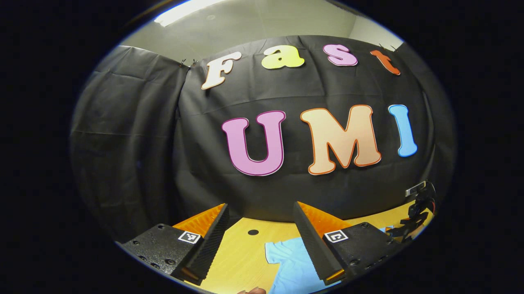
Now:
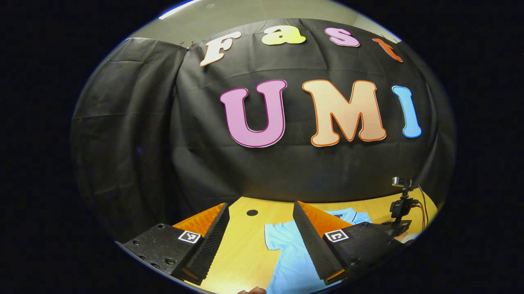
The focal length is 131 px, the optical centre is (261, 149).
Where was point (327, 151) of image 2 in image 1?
[324, 178]
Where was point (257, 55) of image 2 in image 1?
[257, 81]
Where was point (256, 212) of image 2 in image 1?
[257, 232]
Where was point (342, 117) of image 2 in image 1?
[338, 145]
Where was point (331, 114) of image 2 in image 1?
[328, 143]
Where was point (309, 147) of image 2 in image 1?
[306, 175]
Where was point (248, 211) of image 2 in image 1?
[249, 231]
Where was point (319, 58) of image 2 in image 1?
[317, 83]
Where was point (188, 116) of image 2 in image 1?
[190, 141]
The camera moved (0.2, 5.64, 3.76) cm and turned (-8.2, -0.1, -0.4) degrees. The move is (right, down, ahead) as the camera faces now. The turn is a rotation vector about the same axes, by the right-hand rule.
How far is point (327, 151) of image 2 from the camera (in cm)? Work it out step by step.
Match in image 1: (324, 178)
Lens distortion: too large to triangulate
Depth ≈ 44.1 cm
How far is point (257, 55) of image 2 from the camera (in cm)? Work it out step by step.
Match in image 1: (257, 81)
Lens distortion: too large to triangulate
Depth ≈ 48.1 cm
